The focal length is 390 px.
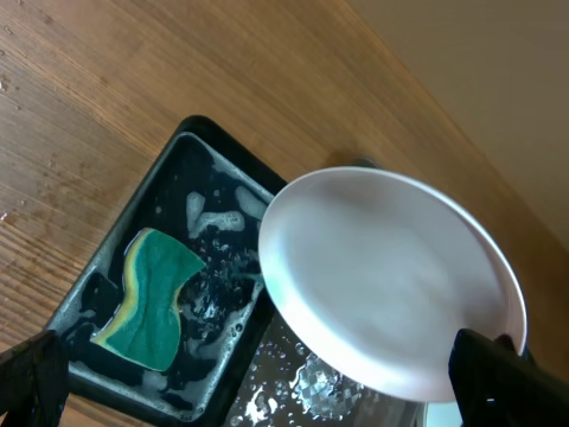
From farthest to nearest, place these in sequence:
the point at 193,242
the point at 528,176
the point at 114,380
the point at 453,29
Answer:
the point at 528,176, the point at 453,29, the point at 193,242, the point at 114,380

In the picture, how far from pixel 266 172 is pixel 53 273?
0.795 feet

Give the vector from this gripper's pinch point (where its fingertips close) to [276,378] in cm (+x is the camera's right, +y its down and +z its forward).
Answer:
(-0.2, 15.5, 34.3)

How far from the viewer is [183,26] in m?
0.420

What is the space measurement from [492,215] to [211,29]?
597mm

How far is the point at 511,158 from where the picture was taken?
72.3cm

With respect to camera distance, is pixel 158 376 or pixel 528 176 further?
pixel 528 176

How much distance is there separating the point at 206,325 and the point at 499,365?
34.9cm

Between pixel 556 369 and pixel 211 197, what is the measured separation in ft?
2.678

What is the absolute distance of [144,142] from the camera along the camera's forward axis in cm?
38.1

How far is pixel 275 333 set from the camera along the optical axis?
444mm

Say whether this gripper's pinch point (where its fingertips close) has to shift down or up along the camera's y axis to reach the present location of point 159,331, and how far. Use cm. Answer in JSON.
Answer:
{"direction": "down", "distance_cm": 8.0}

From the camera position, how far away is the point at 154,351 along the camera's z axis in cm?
35.9

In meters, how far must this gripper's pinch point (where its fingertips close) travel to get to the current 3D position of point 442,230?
0.165

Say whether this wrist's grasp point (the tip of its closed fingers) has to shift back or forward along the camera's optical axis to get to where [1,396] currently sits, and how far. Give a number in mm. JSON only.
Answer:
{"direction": "back", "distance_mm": 25}

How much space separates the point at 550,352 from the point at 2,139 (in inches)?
38.68

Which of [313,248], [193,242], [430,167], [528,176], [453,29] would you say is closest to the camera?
[313,248]

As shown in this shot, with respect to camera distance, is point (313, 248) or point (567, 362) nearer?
point (313, 248)

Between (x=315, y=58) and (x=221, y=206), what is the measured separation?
10.20 inches

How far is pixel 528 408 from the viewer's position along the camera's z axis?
7.0 cm

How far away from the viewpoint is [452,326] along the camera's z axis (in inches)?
10.02

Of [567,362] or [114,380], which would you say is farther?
[567,362]

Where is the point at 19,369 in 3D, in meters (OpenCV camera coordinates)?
(-0.054, 0.032, 0.075)

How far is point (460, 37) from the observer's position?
1.846ft

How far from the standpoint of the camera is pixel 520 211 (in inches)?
31.43

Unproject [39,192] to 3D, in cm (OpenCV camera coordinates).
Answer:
(-21.5, -1.8, 32.3)

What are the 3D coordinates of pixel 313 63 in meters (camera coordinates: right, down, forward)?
(0.039, -0.204, 0.526)
